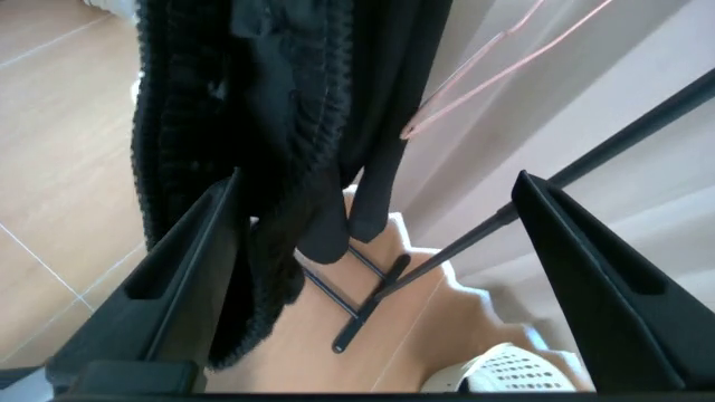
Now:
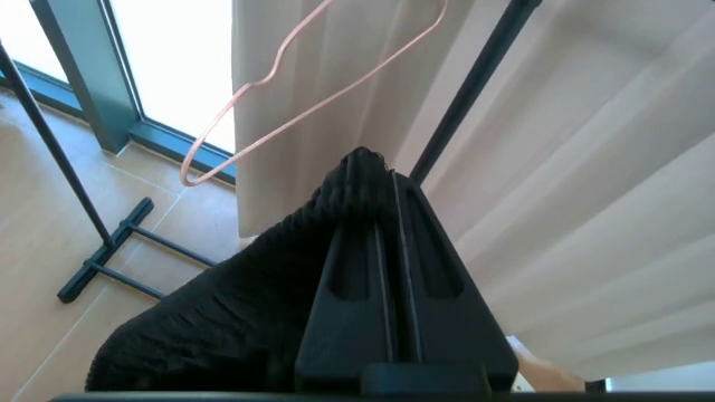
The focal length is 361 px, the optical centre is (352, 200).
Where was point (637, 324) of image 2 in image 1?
out of view
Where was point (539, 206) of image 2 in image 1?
[673, 232]
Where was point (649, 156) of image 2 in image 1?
out of view
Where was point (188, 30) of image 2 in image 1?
out of view
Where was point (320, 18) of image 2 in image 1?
out of view
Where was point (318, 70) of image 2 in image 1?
[474, 26]
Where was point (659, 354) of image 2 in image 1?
out of view
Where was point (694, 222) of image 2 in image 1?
out of view
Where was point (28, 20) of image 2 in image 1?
out of view
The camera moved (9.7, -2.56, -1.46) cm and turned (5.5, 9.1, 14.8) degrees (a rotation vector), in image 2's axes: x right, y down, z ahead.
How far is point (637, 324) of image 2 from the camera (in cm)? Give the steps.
In image 1: out of view, so can't triangulate
Depth by eye ≈ 94.6 cm
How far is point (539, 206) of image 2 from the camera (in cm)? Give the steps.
In image 1: (673, 232)
Lens distortion: too large to triangulate
Depth by eye ≈ 74.4 cm
